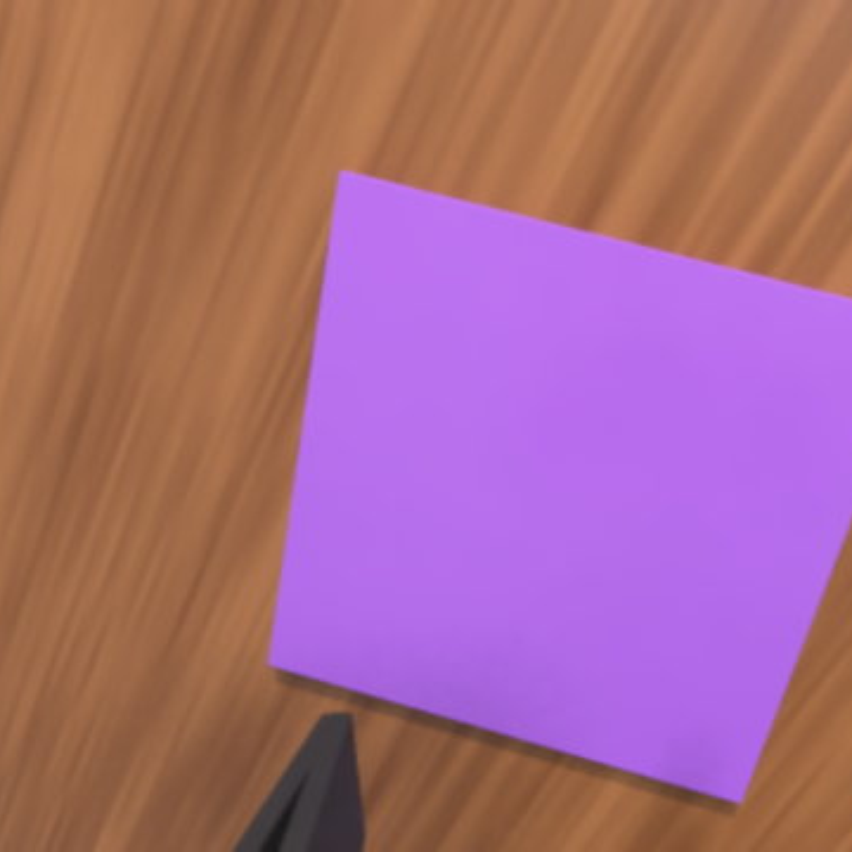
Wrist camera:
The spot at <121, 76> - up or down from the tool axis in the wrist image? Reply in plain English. In the wrist camera frame, the gripper points at the spot at <121, 76> by going up.
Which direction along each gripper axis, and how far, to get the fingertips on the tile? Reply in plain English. To touch the tile, the robot must shift its gripper 0.3 centimeters to the left, 0.8 centimeters up and 5.5 centimeters forward.
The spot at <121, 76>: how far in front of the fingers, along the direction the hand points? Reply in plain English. For the fingertips to be even with the spot at <121, 76>, the arm must advance 7.6 centimeters.
